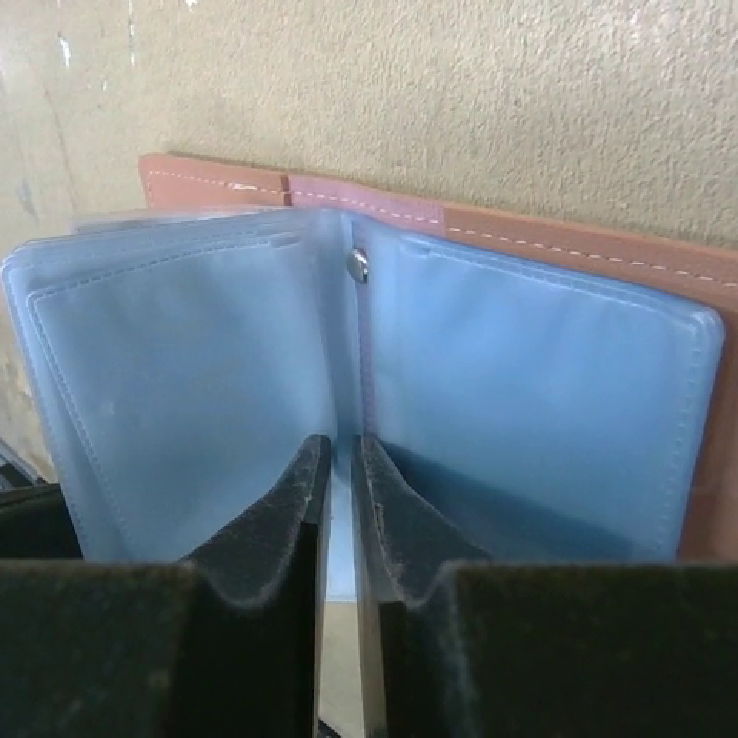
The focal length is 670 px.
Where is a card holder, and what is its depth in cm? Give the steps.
Pixel: (523, 369)
Opposite edges: (23, 353), (695, 462)
Apparent span = √((695 - 23)² + (462 - 353)²) = 681 px
True span ≈ 11.4 cm
Depth = focal length × true span / apparent span = 670 × 11.4 / 681 = 11.2 cm
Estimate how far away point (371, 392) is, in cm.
13.9
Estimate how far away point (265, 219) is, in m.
0.132
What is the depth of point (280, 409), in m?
0.144
